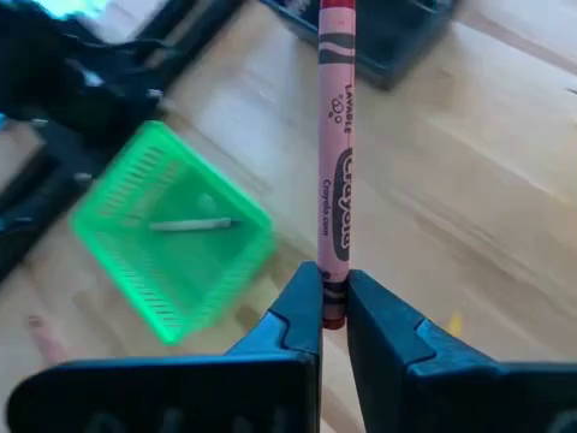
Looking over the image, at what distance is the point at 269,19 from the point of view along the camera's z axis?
0.397m

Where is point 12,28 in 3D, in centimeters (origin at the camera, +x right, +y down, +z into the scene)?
(-19.9, -13.6, 28.8)

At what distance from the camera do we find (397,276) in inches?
11.16

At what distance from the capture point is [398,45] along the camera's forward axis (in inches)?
13.19

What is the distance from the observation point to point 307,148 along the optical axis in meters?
0.340

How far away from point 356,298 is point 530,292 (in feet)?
0.729

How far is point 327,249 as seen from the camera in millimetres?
97

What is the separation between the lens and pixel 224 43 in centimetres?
40.9

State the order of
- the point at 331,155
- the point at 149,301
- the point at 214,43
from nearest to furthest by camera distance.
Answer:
1. the point at 331,155
2. the point at 149,301
3. the point at 214,43

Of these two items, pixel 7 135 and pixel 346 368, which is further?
pixel 7 135

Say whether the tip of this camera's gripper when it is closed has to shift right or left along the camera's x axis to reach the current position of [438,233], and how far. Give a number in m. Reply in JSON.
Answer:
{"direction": "right", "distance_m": 0.095}

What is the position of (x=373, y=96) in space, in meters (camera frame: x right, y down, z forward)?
(0.073, -0.102, 0.331)

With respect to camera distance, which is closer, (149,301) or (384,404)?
(384,404)

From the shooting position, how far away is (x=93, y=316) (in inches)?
14.49

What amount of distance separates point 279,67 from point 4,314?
0.374 metres

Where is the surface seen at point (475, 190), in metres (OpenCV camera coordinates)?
(0.138, -0.019, 0.281)

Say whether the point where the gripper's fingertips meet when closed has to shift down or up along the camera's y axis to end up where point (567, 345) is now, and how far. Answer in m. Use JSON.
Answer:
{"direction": "down", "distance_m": 0.063}

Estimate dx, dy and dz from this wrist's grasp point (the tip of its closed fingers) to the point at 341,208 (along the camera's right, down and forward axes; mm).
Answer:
(-2, -20, -15)

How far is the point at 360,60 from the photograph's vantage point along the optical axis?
11.76 inches

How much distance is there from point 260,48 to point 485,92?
0.707 ft

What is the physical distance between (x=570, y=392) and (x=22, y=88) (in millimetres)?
379

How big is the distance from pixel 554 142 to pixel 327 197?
0.258m

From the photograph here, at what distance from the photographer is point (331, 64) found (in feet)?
0.285

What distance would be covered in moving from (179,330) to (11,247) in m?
0.245

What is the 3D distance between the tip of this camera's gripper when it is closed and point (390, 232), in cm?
19.6

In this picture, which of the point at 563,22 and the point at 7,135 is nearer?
the point at 563,22

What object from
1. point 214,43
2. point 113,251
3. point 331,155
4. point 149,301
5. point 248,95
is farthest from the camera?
point 214,43
